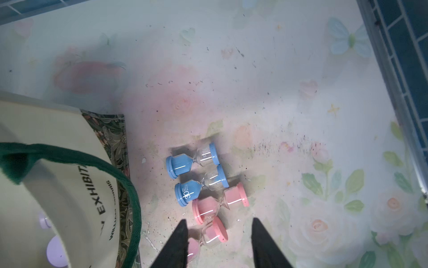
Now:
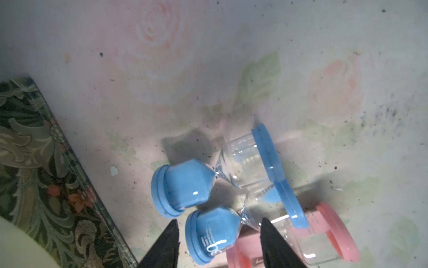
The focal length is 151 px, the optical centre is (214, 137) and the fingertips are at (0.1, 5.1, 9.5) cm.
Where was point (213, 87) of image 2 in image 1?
[198, 128]
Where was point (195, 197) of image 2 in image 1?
[184, 169]
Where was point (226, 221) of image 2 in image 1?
[195, 185]
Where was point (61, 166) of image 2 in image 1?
[118, 155]
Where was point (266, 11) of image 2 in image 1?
[219, 107]
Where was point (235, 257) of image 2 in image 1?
[196, 206]
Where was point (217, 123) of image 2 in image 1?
[197, 142]
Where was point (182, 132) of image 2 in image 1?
[181, 145]
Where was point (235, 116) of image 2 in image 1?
[205, 140]
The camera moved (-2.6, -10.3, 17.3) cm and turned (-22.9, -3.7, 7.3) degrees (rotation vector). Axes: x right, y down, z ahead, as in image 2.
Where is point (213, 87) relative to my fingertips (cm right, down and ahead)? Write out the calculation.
Same point in image 1: (198, 128)
Lens distortion: small, but non-square pixels can throw off triangulation
Depth by eye ≈ 13.0 cm
Right of the camera ≈ -0.1 cm
Down from the camera ≈ -4.0 cm
Offset = (right, down, depth) − fingertips = (-0.1, -4.0, 13.0) − (0.1, 5.1, 9.5) = (-0.2, -9.1, 3.5) cm
Is that point where the fingertips would close? no
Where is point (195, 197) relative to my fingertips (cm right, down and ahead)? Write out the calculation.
Same point in image 1: (184, 169)
Lens distortion: small
With the camera's turn undone = (184, 169) rotated by (22.9, 3.7, -7.3) degrees = (195, 111)
Disparity in y = 111 − 197 = -86 px
Pixels from centre = 111 − 137 = -26 px
Depth = (focal length × move down − pixels from centre × move ahead) / disparity = (151 × (-10.3) − (-26) × 17.3) / (-86) = (-1555.3 − (-449.8)) / (-86) = -1105.5 / (-86) = 12.9 cm
Right of the camera ≈ -1.7 cm
Down from the camera ≈ 4.8 cm
Offset = (right, down, depth) − fingertips = (-1.7, 4.8, 12.9) − (0.1, 5.1, 9.5) = (-1.8, -0.3, 3.4) cm
Is that point where the fingertips would close? no
